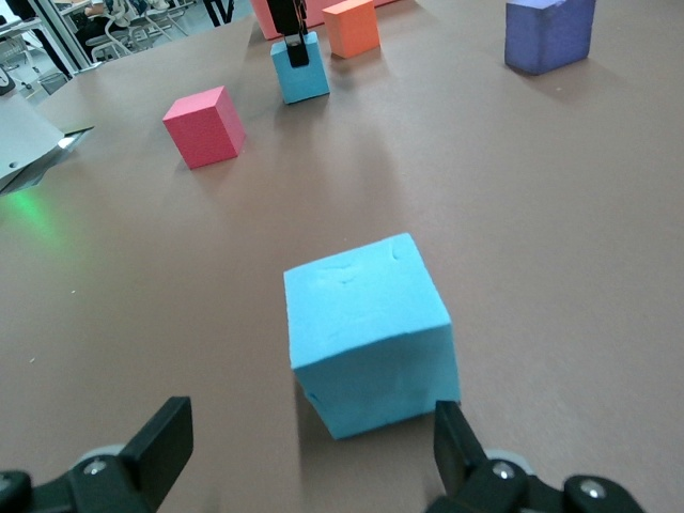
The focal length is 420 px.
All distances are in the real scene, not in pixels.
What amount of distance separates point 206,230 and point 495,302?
24.9 centimetres

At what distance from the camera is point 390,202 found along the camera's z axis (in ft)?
1.06

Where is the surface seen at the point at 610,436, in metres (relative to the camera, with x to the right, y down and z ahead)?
(0.107, 0.072, 0.164)

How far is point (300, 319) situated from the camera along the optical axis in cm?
17.5

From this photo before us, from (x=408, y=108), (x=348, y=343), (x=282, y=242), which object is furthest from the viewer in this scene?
(x=408, y=108)

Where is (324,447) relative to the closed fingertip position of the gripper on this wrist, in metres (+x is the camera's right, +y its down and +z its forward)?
(0.001, 0.028, 0.028)

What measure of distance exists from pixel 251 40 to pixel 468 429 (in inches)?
38.33

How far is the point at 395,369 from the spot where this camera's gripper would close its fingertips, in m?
0.04

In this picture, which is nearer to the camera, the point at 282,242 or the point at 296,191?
the point at 282,242

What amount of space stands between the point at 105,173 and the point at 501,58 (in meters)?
0.51

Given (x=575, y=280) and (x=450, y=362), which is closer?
(x=450, y=362)

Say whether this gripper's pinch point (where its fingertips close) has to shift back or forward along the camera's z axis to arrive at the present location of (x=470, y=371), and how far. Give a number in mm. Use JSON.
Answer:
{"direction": "forward", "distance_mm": 37}

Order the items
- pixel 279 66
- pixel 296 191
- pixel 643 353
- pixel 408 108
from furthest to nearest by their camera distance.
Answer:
pixel 279 66, pixel 408 108, pixel 296 191, pixel 643 353

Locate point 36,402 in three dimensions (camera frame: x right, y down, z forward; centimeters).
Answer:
(-19.5, 9.1, 25.9)

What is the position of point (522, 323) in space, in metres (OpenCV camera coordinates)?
(0.092, 0.034, 0.213)

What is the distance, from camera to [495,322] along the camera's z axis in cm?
21.8

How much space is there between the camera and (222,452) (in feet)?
0.66

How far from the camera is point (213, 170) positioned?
449mm

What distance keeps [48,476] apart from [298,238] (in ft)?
0.67

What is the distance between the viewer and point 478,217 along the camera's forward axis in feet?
0.93

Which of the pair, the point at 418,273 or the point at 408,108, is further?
the point at 408,108

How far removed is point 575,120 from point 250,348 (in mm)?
316

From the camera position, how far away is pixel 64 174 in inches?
22.07

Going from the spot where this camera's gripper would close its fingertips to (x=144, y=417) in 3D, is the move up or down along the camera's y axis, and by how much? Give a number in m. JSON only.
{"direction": "down", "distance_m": 0.029}

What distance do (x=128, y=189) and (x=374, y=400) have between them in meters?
0.41

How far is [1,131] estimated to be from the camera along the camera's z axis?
56.3 centimetres

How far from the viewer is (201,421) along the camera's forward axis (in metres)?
0.22
